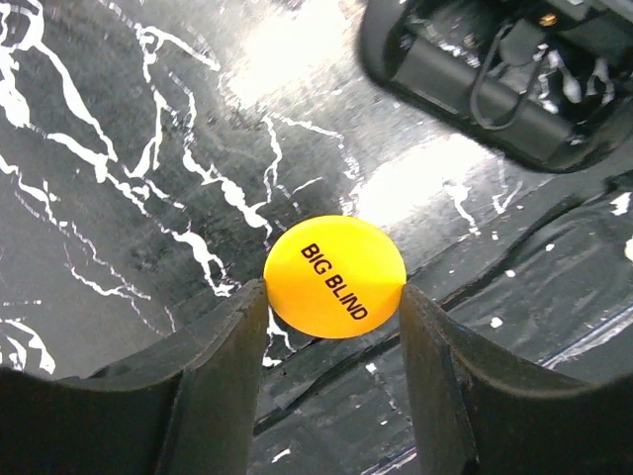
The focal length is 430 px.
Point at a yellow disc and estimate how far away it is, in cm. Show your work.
Position in the image: (333, 262)
Opposite edges: (265, 277), (405, 277)
Apparent span = 405 − 265 = 140 px
Real span ≈ 4.6 cm
Distance from the camera = focal length × real span / apparent span = 430 × 4.6 / 140 = 14.1 cm
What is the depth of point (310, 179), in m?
0.221
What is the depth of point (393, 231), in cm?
23.0
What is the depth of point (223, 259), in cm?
22.6
